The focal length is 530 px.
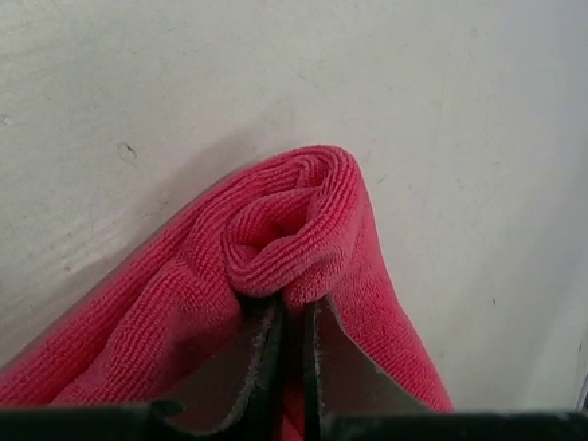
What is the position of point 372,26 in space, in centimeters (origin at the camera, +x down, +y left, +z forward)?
(-7.8, -3.1, 20.5)

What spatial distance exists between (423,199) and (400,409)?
0.557 feet

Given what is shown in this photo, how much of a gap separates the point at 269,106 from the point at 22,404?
0.342 feet

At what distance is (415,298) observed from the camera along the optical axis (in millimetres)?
227

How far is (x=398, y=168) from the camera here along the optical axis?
0.714 ft

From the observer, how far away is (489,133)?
11.05 inches

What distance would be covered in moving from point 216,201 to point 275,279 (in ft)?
0.100

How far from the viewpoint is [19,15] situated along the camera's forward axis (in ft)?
0.380

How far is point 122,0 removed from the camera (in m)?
0.132

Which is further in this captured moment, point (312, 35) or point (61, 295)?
point (312, 35)

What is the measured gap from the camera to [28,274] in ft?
0.386

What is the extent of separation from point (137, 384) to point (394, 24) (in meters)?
0.172

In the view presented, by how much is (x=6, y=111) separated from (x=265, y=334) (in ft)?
0.238

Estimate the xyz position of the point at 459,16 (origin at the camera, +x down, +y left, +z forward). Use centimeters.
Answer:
(-10.3, -8.4, 25.7)

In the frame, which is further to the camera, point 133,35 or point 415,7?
point 415,7

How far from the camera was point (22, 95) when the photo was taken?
0.116 metres

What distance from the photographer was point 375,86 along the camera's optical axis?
0.206 meters

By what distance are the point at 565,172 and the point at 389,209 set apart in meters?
0.228

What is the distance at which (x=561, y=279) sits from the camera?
0.366m

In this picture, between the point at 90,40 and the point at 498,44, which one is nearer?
the point at 90,40

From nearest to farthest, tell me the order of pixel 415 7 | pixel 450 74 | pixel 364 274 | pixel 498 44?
pixel 364 274
pixel 415 7
pixel 450 74
pixel 498 44

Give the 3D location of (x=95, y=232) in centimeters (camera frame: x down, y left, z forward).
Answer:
(0.3, 4.7, 12.8)

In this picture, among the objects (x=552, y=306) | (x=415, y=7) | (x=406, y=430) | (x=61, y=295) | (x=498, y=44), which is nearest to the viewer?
(x=406, y=430)
